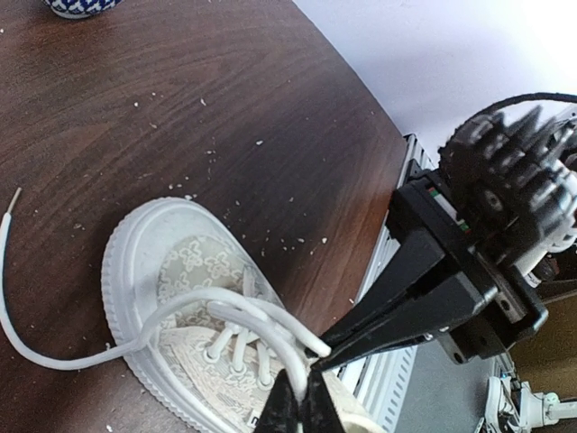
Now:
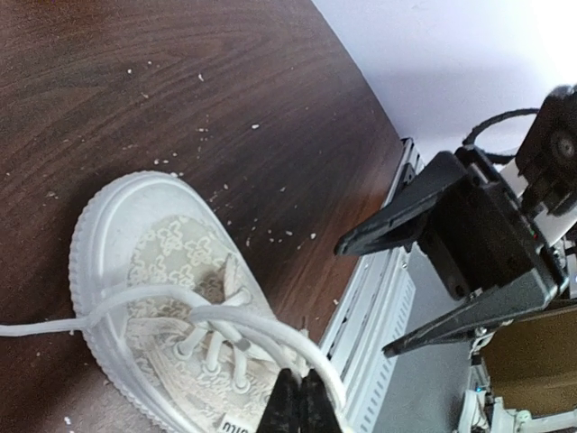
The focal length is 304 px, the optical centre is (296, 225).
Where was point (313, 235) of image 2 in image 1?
[324, 240]
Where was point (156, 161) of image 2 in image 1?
[170, 186]
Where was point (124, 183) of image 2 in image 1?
[145, 211]
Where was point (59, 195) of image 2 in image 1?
[85, 226]
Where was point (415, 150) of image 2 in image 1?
[418, 145]
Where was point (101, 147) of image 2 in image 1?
[119, 178]
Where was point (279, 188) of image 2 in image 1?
[287, 198]
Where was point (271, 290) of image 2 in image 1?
[289, 295]
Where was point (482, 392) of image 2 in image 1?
[508, 378]
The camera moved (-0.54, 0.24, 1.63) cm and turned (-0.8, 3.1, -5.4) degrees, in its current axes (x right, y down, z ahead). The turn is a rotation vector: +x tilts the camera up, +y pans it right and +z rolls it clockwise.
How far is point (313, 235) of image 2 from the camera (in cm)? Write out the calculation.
In image 1: (324, 240)
Lens distortion: small
With the camera's turn undone = (324, 240) rotated by (0.8, -3.1, 5.4) degrees = (306, 237)
Shift in x = 306 - 313 = -7 px, too small to triangulate
Depth: about 29.2 cm
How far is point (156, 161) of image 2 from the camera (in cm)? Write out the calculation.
In image 1: (170, 186)
Lens distortion: too large to triangulate
Depth: about 19.0 cm
